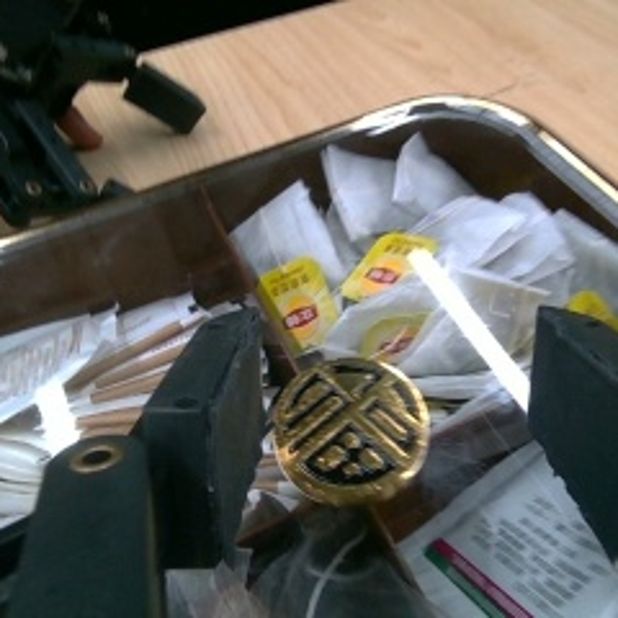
Q: If a grayscale depth render shows close things white and distant things black, which would be blacker, the round gold-and-black disc at <351, 418> or the white packet at <428, 186>? Return JSON.
A: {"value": "the white packet"}
Q: Suppose the image is mirrored across its horizontal midline. Is the white packet at <428, 186> then left or right of centre? Return JSON.
A: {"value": "right"}
